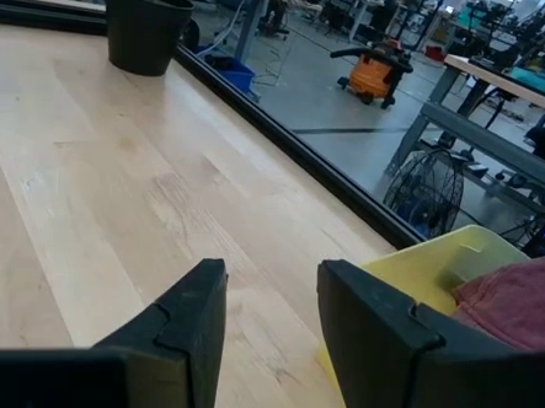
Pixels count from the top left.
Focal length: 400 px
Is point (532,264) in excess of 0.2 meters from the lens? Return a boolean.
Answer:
True
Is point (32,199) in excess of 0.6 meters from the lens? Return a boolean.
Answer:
False
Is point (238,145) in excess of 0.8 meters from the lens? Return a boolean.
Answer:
False
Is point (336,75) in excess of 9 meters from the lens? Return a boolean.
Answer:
False
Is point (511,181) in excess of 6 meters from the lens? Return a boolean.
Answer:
False
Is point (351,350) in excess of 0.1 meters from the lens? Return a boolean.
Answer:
False
